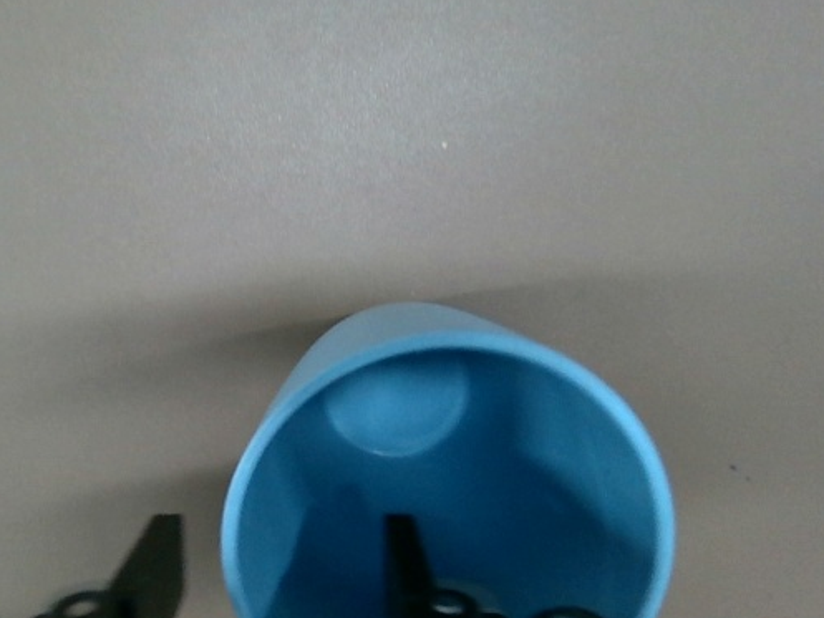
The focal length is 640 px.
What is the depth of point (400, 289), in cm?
20.1
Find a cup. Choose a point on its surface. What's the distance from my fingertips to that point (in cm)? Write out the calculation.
Where the fingertips would meet: at (281, 548), depth ≈ 16.4 cm
Cup: at (450, 446), depth ≈ 19.9 cm
Forward = object depth - fingertip depth = 19.9 - 16.4 = 3.5 cm
Right of the fingertips ≈ 5.0 cm
Down from the fingertips ≈ -1.9 cm
Distance = sqrt(forward^2 + right^2 + down^2) = sqrt(3.5^2 + 5.0^2 + (-1.9)^2) = 6.4 cm
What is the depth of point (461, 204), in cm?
19.5
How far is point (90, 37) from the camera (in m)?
0.187
